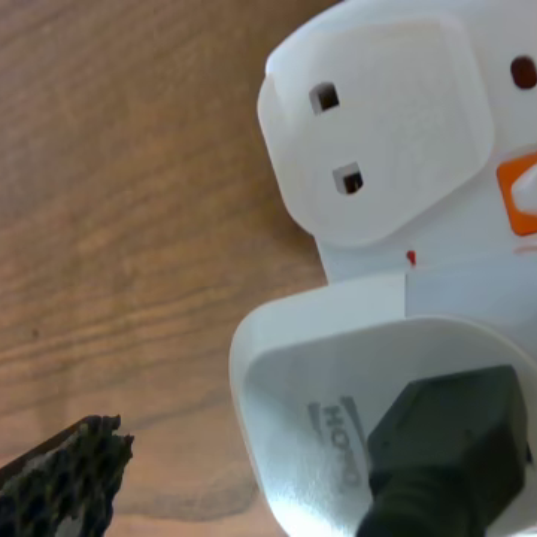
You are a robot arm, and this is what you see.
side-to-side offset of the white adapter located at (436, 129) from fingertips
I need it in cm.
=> Probably 1.9 cm right.
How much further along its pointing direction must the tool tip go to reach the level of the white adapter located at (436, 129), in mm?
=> Approximately 28 mm.
